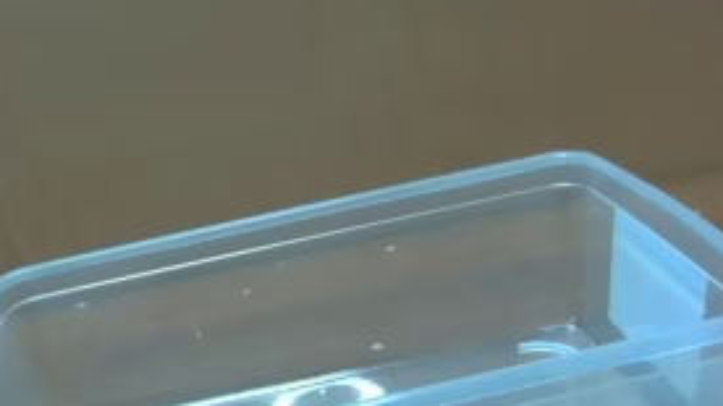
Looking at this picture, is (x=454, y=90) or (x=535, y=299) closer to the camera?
(x=535, y=299)

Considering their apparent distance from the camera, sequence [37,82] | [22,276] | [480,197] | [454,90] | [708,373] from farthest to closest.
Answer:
[454,90] → [37,82] → [480,197] → [22,276] → [708,373]

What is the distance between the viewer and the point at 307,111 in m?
0.599

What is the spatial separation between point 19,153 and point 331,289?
0.877 ft

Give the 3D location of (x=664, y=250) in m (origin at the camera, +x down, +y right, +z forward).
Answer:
(0.021, 0.129, 0.381)

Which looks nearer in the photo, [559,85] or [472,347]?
[472,347]

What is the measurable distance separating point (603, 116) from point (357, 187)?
0.596 ft

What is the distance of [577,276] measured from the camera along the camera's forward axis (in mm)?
464

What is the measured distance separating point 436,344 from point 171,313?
14.6cm

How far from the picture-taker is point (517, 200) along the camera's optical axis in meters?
0.450

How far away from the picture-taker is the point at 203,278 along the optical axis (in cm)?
43.3

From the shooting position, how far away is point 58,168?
0.583m

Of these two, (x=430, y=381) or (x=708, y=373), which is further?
(x=430, y=381)

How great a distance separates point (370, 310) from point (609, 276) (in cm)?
12.2

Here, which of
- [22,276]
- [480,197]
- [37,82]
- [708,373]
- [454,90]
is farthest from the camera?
[454,90]

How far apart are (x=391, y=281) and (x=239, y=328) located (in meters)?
0.085

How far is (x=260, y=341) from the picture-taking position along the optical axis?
45.3 cm

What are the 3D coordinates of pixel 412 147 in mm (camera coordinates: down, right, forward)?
(-38, 35, 621)

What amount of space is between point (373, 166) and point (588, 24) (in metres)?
0.172

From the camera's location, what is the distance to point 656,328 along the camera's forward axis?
399mm

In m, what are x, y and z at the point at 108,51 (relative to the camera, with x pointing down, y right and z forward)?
(-0.101, -0.168, 0.562)

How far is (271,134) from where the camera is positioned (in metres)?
0.601

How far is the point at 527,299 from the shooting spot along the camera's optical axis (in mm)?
471
